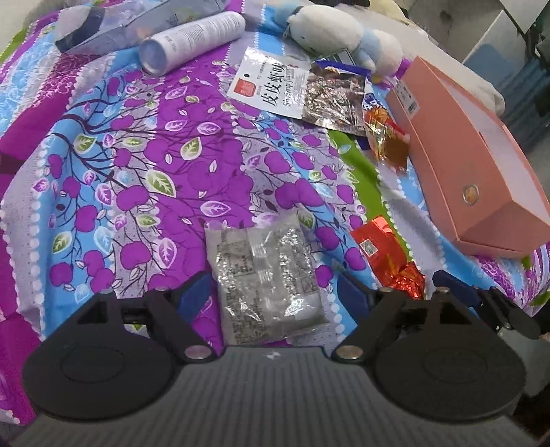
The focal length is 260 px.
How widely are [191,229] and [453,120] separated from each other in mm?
342

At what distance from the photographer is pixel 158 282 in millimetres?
165

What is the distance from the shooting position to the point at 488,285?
0.783ft

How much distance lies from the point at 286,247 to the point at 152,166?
0.437 feet

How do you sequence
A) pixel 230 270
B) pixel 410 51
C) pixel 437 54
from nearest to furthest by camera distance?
pixel 230 270
pixel 410 51
pixel 437 54

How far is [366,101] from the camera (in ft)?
1.17

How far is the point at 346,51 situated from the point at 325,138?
218mm

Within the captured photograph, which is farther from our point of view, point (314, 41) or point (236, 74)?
point (314, 41)

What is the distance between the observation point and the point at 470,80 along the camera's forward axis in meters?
0.73

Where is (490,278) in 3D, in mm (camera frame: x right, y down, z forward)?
(284, 81, 242)

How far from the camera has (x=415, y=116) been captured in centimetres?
34.4

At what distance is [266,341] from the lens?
16.0 cm

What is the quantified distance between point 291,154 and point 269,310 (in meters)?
0.17

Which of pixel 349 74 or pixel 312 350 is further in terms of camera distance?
pixel 349 74

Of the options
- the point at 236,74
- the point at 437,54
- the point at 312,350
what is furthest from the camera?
the point at 437,54

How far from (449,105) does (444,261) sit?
8.35 inches

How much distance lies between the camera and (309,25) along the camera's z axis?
0.36 metres

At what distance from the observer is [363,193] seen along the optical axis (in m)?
0.27

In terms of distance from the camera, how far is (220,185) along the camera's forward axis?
0.703ft

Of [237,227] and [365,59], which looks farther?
[365,59]

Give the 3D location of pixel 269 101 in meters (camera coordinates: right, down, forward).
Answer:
(-0.007, -0.150, 0.313)

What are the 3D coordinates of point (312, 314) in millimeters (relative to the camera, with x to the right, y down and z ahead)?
(25, 66, 164)

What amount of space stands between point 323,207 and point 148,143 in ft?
0.55
